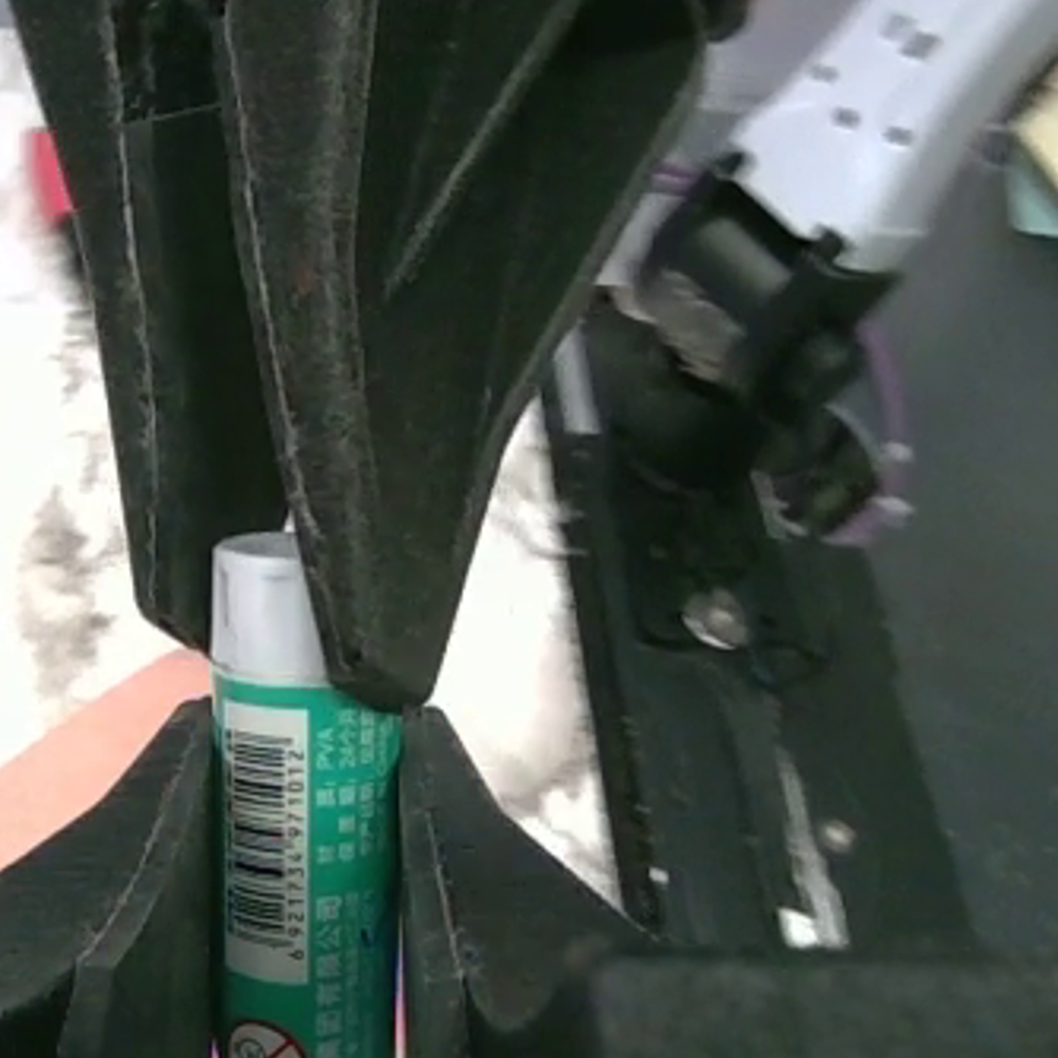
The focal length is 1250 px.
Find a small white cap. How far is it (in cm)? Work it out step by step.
Pixel: (267, 641)
Opposite edges: (267, 533), (267, 679)
Size in the image = 679 - 533 = 146 px
True size ≈ 1.4 cm
Distance from the camera = focal length × true size / size in the image = 1250 × 1.4 / 146 = 12.0 cm
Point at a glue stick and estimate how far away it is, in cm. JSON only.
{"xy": [308, 761], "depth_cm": 11.8}
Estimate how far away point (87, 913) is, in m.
0.084
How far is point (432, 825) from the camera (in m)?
0.103
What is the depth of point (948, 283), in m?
0.669
